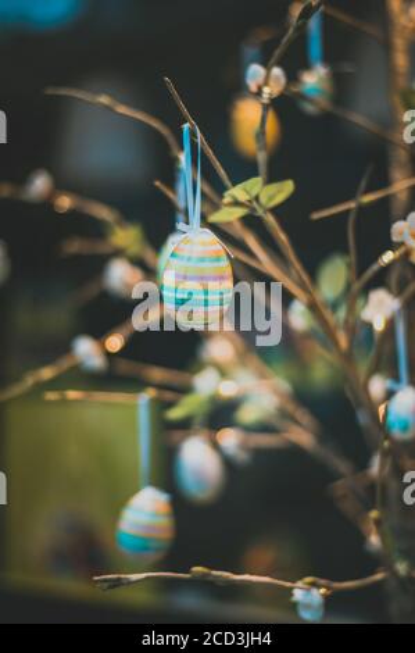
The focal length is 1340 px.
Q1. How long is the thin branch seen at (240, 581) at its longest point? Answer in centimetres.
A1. approx. 16.6 cm

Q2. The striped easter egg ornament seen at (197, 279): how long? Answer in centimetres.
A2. approx. 5.9 cm

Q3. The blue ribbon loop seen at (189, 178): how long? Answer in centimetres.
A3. approx. 6.6 cm

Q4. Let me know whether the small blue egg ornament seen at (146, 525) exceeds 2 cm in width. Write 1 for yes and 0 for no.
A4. 1

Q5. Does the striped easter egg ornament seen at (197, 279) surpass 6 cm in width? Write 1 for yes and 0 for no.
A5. 0

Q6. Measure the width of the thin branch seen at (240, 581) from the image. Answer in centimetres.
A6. approx. 0.5 cm

